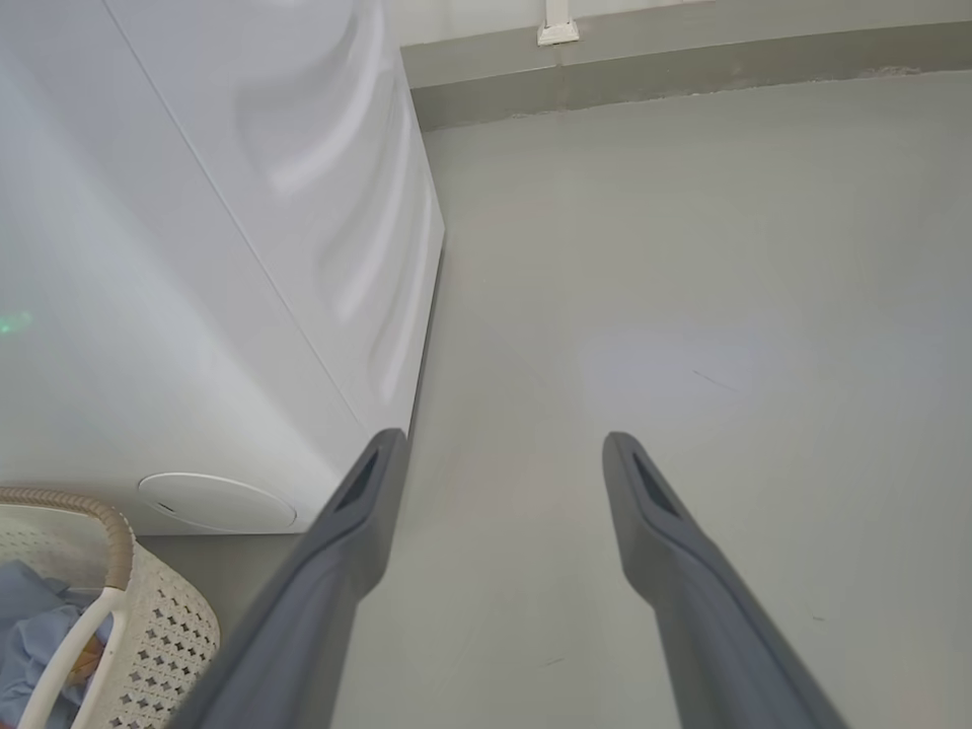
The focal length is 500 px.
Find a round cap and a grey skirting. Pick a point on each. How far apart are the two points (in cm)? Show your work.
Round cap: at (214, 498), depth ≈ 34.3 cm
Grey skirting: at (751, 61), depth ≈ 74.1 cm
Difference in the image plane ≈ 80.7 cm
Depth difference = 74.1 − 34.3 = 39.8 cm
Total distance = √(difference in the image plane² + depth difference²) = √(80.7² + 39.8²) = 90.0 cm
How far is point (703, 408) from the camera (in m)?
0.421
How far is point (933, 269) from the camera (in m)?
0.470
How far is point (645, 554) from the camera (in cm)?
8.2
